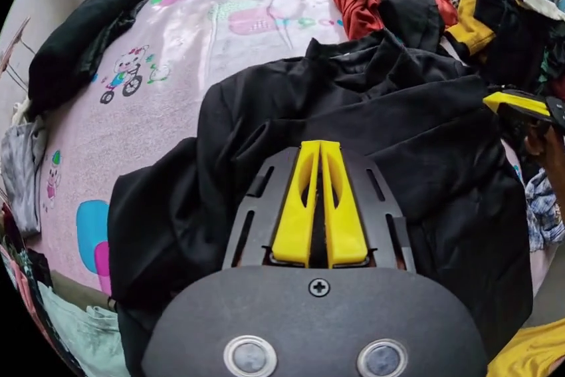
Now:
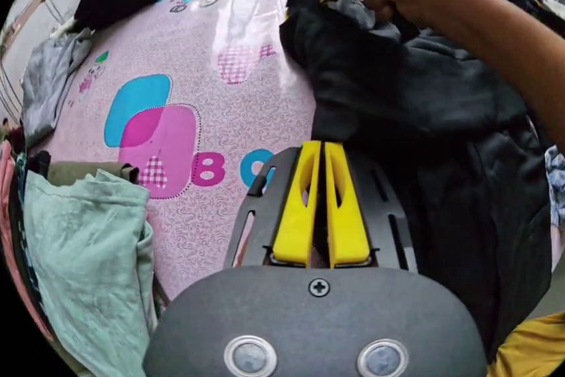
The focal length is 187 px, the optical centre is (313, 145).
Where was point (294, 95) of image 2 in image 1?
hidden
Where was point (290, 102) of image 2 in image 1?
hidden
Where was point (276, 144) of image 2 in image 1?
hidden
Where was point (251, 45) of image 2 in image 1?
hidden
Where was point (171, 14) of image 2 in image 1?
[101, 108]
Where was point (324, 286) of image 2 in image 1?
on the gripper
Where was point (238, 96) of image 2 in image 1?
hidden
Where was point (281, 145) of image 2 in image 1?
hidden
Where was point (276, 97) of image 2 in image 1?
hidden
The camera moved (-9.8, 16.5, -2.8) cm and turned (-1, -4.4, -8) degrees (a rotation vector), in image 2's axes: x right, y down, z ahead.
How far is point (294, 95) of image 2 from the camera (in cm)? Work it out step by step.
Same point in image 1: hidden, so can't triangulate
Depth ≈ 23.5 cm
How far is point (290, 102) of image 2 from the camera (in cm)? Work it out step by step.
Same point in image 1: hidden, so can't triangulate
Depth ≈ 23.0 cm
